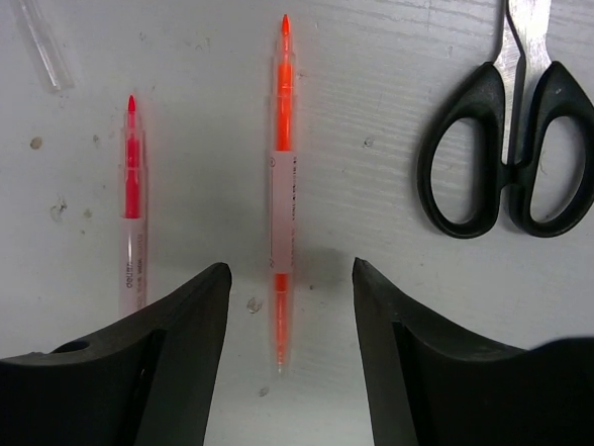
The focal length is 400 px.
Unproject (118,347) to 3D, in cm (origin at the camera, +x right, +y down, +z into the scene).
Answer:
(-3.3, 2.3, 7.4)

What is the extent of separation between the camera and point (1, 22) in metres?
0.14

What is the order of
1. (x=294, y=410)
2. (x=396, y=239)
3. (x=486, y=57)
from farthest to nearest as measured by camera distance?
(x=294, y=410) > (x=396, y=239) > (x=486, y=57)

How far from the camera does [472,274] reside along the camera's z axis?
163 millimetres

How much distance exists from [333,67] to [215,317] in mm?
94

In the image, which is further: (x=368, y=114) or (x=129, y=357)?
(x=368, y=114)

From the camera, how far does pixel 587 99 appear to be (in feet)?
0.44

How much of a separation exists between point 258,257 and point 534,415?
135 millimetres

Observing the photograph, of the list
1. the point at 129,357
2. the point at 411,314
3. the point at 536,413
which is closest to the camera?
the point at 536,413

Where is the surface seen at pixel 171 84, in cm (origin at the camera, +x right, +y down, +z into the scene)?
(-4.6, -5.1, 14.6)

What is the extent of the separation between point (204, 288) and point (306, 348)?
81mm

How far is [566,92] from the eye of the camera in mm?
132

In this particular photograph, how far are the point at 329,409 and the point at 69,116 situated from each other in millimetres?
168

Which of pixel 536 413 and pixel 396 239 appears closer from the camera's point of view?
pixel 536 413

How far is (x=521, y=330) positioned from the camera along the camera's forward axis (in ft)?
0.56

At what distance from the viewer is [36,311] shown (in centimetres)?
18.1

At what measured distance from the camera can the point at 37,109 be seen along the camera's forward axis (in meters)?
0.15

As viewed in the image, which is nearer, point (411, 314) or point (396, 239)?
point (411, 314)

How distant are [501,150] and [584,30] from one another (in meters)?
0.05

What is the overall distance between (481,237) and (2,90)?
0.19 m

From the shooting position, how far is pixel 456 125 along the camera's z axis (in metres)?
0.14

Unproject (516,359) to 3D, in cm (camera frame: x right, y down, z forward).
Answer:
(2.2, 1.3, 3.9)

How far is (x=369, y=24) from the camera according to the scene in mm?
135
